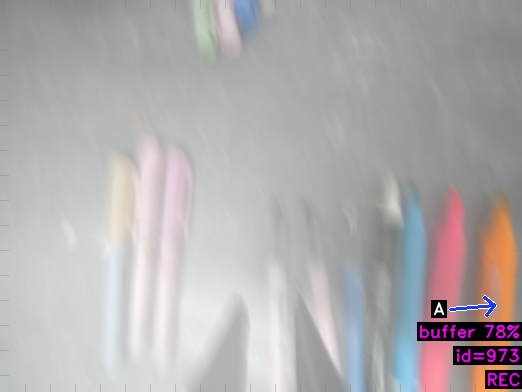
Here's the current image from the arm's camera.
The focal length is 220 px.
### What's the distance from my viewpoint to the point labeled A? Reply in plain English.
About 0.137 m from the camera.

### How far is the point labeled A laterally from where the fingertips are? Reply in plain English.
0.141 m to the right, more or less.

